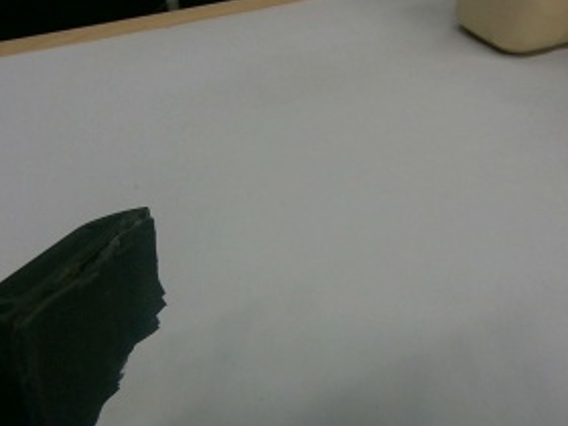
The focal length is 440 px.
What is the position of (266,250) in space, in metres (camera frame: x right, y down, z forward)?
(-0.007, 0.016, 0.189)

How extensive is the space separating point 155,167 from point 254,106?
7.5 centimetres

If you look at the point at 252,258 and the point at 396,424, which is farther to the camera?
the point at 252,258

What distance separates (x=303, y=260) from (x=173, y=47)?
240 millimetres

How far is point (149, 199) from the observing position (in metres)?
0.219

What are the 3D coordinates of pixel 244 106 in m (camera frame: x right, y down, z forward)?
(-0.024, -0.066, 0.277)

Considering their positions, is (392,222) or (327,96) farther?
(327,96)

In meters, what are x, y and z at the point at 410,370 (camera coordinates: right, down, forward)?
(0.043, 0.053, 0.144)

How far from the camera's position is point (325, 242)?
18.9 centimetres

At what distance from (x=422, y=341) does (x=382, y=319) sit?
1.6cm

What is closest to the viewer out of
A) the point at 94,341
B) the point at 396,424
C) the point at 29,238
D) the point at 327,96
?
the point at 94,341

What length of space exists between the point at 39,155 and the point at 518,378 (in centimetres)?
25.5

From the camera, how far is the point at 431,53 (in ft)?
1.029

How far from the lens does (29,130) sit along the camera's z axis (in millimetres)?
273

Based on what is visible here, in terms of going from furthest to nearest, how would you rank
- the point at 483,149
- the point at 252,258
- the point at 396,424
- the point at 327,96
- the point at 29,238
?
1. the point at 327,96
2. the point at 483,149
3. the point at 29,238
4. the point at 252,258
5. the point at 396,424

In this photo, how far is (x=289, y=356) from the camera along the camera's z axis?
0.153m

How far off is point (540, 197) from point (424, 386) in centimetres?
11.5

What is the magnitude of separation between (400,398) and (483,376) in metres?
0.029

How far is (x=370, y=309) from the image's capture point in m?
0.163

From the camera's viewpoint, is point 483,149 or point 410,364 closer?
point 410,364

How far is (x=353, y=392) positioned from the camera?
0.463ft

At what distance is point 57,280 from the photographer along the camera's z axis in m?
0.068

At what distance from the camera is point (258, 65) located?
1.038ft
